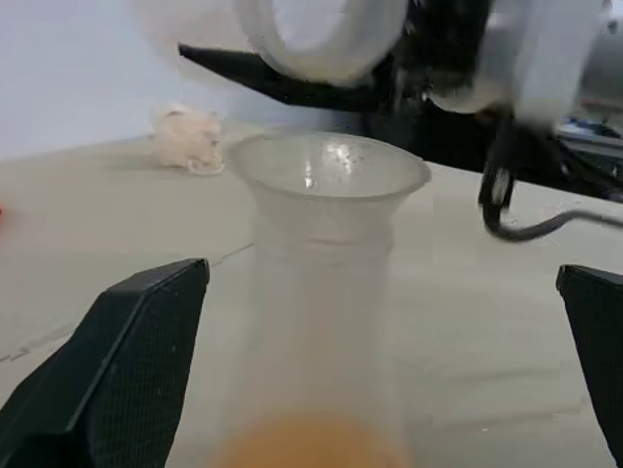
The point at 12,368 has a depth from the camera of 28.5 centimeters.
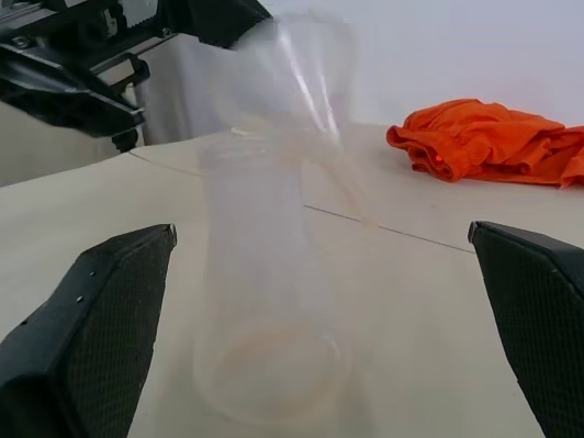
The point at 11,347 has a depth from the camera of 5.8 centimeters.
